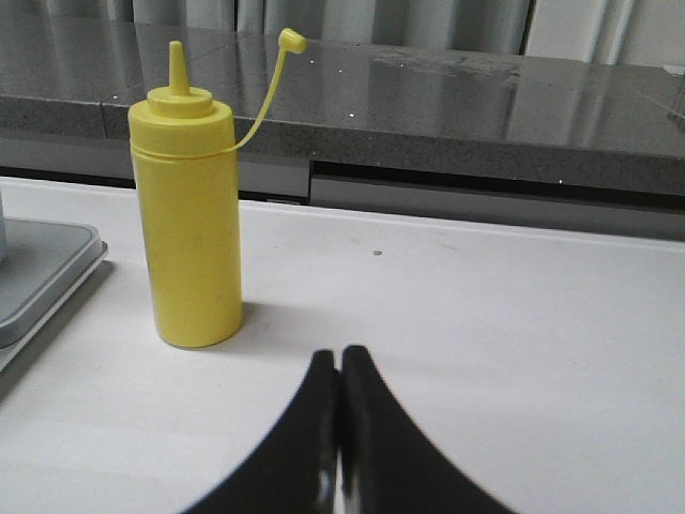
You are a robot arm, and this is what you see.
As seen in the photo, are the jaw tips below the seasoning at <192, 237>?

yes

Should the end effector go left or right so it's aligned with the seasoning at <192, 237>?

left

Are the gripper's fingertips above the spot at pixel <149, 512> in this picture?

yes

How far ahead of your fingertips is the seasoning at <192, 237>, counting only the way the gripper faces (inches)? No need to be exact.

8 in

